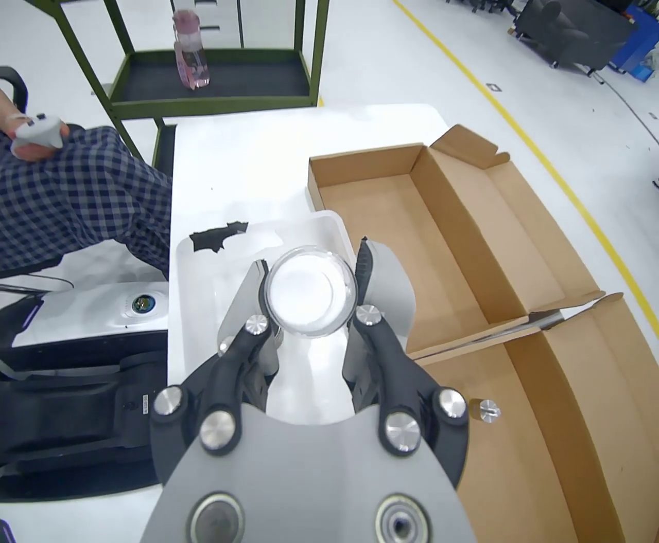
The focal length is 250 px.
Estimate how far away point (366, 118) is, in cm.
54.1
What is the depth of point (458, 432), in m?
0.061
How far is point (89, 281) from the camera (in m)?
0.888
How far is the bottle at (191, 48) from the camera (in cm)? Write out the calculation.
Actual size ≈ 8.6 cm
Endpoints: (175, 51), (202, 46)
Apparent size = √((202 - 175)² + (51 - 46)²) = 27 px
Distance from the camera = focal length · actual size / apparent size = 250 · 8.6 / 27 = 79.6 cm
